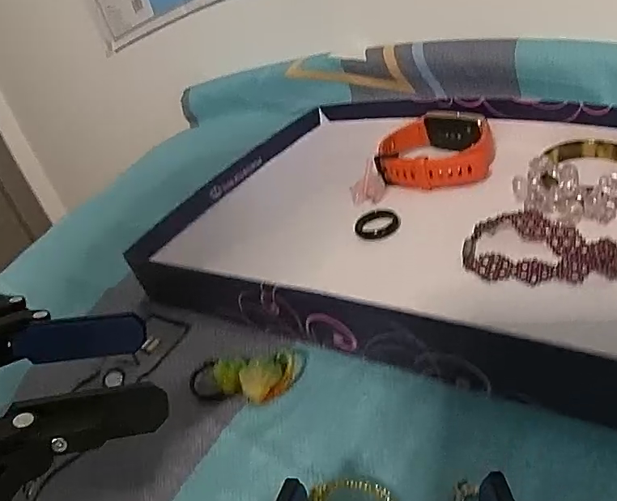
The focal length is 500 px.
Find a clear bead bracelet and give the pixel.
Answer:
[575,193]

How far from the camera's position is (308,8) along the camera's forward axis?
46.0 cm

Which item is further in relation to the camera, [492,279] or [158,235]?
[158,235]

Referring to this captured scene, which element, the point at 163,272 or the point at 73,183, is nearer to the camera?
the point at 163,272

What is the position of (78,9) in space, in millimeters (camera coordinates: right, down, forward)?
(-397, -429, 714)

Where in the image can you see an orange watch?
[441, 153]

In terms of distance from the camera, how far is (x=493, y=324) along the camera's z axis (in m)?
0.168

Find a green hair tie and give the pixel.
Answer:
(251, 375)

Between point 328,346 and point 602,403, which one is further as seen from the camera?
point 328,346

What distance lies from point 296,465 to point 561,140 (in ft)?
0.736

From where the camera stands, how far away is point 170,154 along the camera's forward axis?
52.8 centimetres

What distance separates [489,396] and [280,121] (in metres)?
0.401

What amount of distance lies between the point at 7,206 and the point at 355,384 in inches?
56.25

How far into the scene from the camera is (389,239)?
234mm

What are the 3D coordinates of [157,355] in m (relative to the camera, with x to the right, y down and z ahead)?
(-0.074, 0.047, 0.229)

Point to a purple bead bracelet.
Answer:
[542, 250]

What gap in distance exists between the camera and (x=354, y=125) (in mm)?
348

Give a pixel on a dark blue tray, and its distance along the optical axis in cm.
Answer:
(551, 367), 11.9 cm

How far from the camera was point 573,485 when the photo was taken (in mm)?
109

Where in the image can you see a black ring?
[376, 226]

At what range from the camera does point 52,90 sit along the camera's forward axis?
3.172 feet

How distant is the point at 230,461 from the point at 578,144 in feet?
0.775

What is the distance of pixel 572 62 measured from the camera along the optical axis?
307 millimetres
